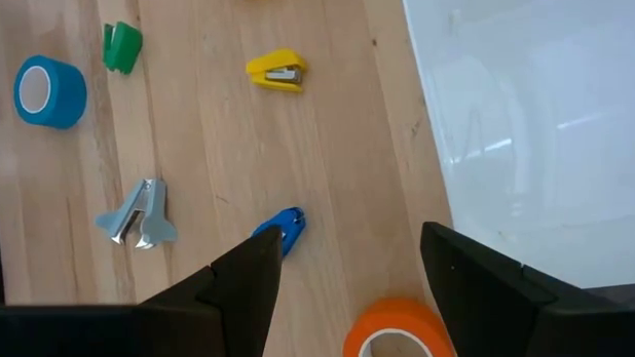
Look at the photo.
Prompt: Depth estimate for the orange tape near (395, 327), please. Answer in a sentence.
Response: Judging by eye, the orange tape near (395, 327) is 0.180 m from the camera.

Prompt: Of pixel (373, 33) and pixel (609, 298), is the latter farther from the camera? Reply YES or NO.
Response: NO

Prompt: Where along the depth axis is pixel (416, 267), counting from the camera? Answer in a sentence.
Response: Along the camera's viewing axis, pixel (416, 267) is 0.200 m out.

Prompt: Which is closest to the camera between pixel (64, 111) and pixel (618, 21)? Answer in a sentence.
Response: Out of pixel (64, 111) and pixel (618, 21), closest to the camera is pixel (618, 21).

Prompt: please estimate depth for pixel (87, 151)
Answer in a sentence.
Response: The estimated depth of pixel (87, 151) from the camera is 0.307 m.

Prompt: I want to know how far pixel (23, 70) is from the camera. Answer in a sentence.
Response: In camera coordinates, pixel (23, 70) has a depth of 0.302 m.

